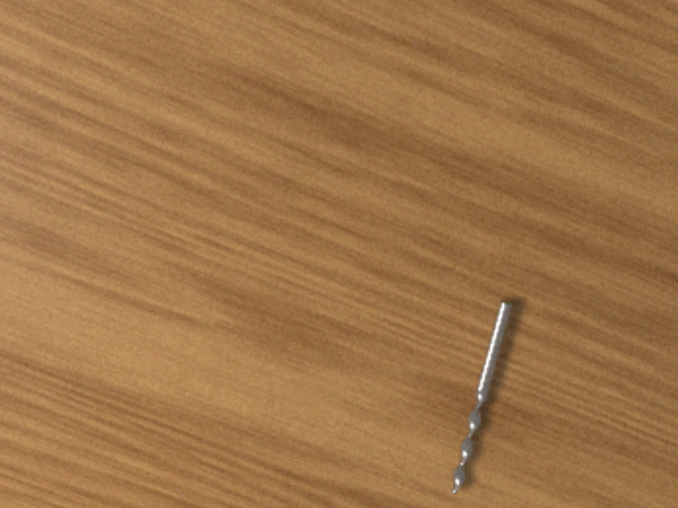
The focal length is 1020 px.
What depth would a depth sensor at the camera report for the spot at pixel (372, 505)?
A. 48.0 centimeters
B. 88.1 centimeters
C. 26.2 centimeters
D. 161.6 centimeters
C
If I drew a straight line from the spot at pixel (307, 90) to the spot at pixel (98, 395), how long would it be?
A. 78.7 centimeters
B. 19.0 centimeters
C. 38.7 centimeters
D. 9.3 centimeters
D
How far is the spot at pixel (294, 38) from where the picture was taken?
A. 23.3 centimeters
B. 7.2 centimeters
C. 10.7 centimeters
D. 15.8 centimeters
A
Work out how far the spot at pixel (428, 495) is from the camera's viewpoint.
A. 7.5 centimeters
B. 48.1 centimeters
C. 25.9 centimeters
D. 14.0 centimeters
C
